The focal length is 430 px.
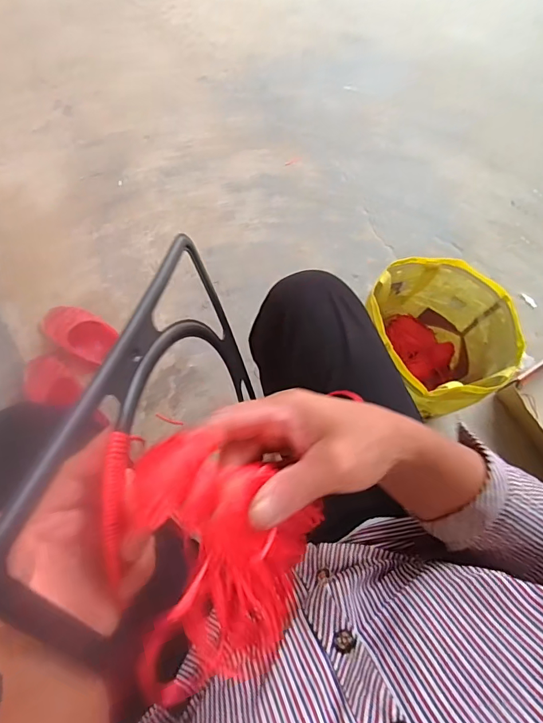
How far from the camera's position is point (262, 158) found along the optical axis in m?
1.08

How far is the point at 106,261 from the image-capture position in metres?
0.96

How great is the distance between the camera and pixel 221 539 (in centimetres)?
24.8

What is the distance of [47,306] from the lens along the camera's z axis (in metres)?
0.93

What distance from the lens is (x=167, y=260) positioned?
0.36 metres

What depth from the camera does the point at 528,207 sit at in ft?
3.33

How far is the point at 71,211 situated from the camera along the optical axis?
3.275 ft

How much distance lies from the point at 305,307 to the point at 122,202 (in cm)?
71.2

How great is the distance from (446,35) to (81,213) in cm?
119.7

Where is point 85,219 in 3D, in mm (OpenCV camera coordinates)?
(-435, -333, 991)

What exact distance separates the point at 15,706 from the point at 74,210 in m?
0.98

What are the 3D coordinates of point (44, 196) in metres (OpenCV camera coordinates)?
(-0.551, -0.401, 1.024)

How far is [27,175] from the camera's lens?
41.72 inches

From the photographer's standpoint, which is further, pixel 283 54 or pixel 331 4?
pixel 331 4

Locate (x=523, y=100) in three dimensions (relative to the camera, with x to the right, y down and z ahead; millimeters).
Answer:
(664, -691, 1119)

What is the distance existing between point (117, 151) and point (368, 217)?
64.5 centimetres

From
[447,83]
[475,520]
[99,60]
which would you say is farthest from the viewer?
[447,83]

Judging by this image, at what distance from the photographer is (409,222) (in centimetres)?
102.1

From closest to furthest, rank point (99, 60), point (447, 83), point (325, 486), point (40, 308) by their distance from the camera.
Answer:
point (325, 486) < point (40, 308) < point (99, 60) < point (447, 83)

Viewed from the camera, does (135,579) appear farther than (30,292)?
No

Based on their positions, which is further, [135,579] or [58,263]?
[58,263]

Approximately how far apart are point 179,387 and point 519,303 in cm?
74.9

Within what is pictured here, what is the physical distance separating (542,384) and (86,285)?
96.1cm
